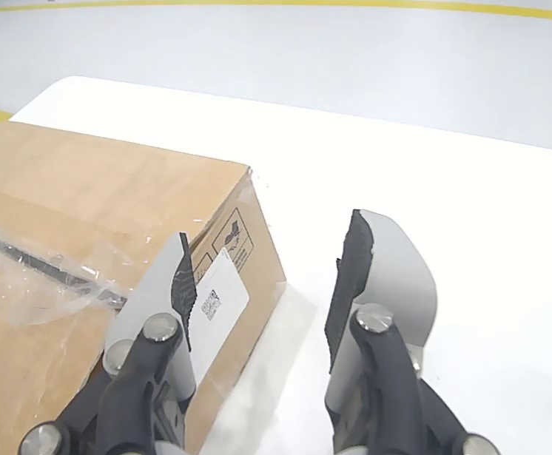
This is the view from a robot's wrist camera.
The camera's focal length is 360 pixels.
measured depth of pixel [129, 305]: 9 centimeters.
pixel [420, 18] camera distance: 181 centimeters.
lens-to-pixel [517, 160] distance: 41 centimeters.
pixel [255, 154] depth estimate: 50 centimeters.
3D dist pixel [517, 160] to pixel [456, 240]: 14 centimeters.
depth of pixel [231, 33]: 206 centimeters.
